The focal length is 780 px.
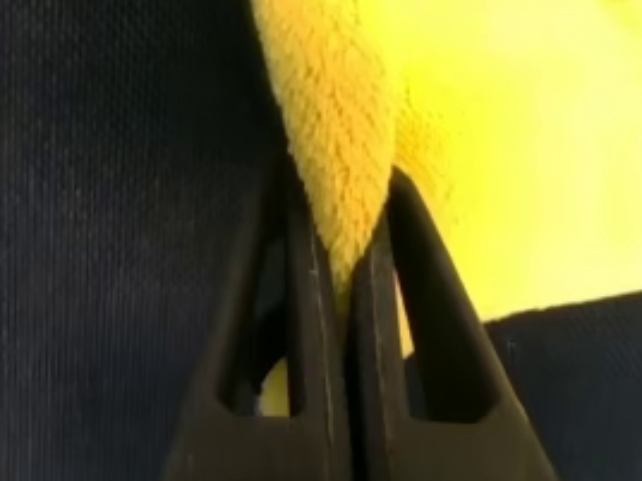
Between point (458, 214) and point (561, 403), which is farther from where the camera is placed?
point (561, 403)

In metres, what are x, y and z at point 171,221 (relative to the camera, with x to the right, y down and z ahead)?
(-0.030, -0.004, 0.152)

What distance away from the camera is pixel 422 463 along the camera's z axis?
86 mm

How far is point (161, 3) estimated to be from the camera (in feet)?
0.474

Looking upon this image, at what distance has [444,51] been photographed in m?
0.152

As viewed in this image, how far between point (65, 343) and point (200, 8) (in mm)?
70

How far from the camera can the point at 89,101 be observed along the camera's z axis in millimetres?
143

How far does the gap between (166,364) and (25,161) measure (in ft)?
0.163

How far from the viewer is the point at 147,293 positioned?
0.152 meters

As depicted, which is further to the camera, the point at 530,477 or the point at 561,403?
the point at 561,403

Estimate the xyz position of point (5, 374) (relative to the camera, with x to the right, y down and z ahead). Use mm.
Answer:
(-62, 26, 146)

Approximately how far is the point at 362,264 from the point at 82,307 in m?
0.067

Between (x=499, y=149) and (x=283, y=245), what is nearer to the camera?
(x=283, y=245)

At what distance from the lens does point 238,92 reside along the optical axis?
0.152 metres

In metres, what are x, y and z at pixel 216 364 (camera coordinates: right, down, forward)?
(-0.013, 0.015, 0.093)

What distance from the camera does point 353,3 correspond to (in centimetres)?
12.3

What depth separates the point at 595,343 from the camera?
0.192 metres

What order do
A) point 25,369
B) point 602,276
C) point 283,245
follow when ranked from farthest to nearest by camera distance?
point 602,276 → point 25,369 → point 283,245

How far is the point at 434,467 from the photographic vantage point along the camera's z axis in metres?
0.085

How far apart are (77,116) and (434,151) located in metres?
0.069

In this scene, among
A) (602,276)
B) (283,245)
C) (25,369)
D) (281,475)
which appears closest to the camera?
(281,475)

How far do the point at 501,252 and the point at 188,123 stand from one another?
7.0 cm
